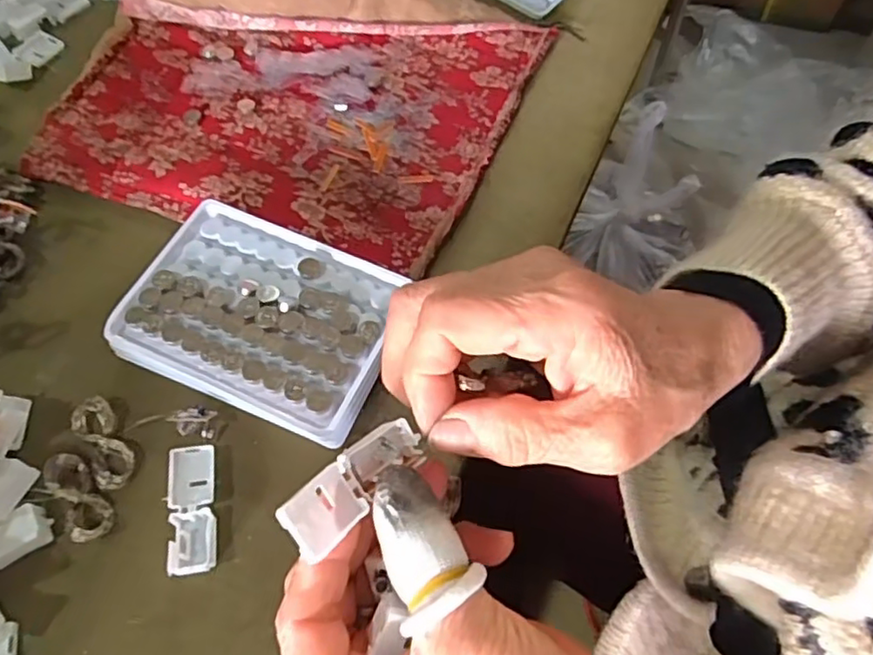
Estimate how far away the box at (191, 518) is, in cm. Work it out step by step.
Endpoints: (190, 446), (190, 575)
Real size ~ 5.9 cm
Size in pixels = 575 - 446 = 129 px
Focal length ~ 640 px
Depth = focal length * real size / size in pixels = 640 * 5.9 / 129 = 29.3 cm
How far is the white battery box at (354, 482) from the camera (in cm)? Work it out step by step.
Endpoints: (295, 541), (418, 433)
Real size ~ 5.2 cm
Size in pixels = sqrt((418 - 295)**2 + (541 - 433)**2) = 164 px
Depth = focal length * real size / size in pixels = 640 * 5.2 / 164 = 20.3 cm
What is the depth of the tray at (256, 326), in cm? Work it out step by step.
Endpoints: (142, 272), (378, 374)
Real size ~ 13.2 cm
Size in pixels = sqrt((378 - 142)**2 + (374 - 272)**2) = 257 px
Depth = focal length * real size / size in pixels = 640 * 13.2 / 257 = 32.9 cm
